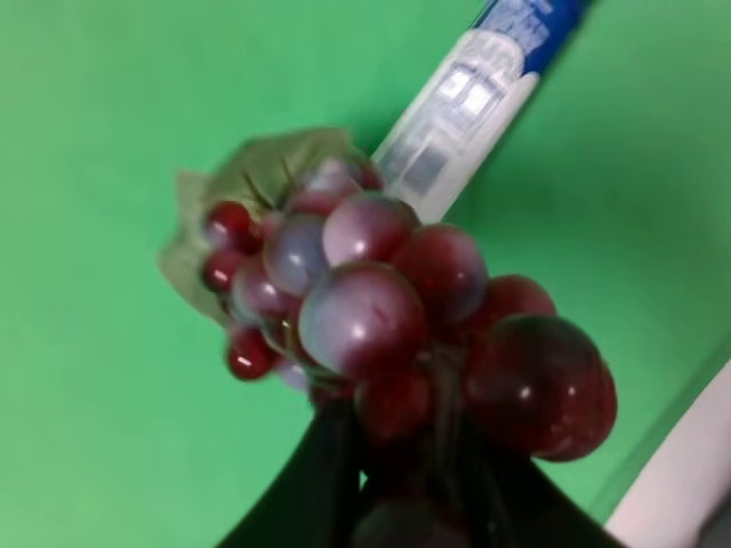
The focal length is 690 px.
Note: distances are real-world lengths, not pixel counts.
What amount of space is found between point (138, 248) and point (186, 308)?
0.137ft

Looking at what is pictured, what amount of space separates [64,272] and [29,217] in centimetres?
3.4

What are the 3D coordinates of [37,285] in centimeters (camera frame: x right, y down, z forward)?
(-17.5, 0.8, 37.6)

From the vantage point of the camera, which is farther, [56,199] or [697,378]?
[697,378]

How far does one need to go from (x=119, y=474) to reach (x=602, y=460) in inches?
10.92

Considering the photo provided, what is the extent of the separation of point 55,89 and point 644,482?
404 millimetres

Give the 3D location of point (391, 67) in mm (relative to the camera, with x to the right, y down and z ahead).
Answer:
(15, -115, 395)

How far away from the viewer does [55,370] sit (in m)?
0.378

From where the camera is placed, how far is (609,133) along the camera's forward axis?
16.14 inches

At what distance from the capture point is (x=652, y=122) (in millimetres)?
412

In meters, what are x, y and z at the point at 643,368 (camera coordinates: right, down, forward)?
(0.167, 0.058, 0.417)

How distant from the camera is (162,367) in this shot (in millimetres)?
385

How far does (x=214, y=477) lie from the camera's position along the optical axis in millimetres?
390

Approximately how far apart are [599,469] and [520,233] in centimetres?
14.8

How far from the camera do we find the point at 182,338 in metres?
0.386

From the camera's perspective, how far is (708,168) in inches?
16.41

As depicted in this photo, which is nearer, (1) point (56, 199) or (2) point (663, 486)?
(1) point (56, 199)

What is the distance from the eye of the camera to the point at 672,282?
417 millimetres

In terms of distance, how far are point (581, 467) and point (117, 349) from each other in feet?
0.905

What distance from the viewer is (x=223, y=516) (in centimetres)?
39.1
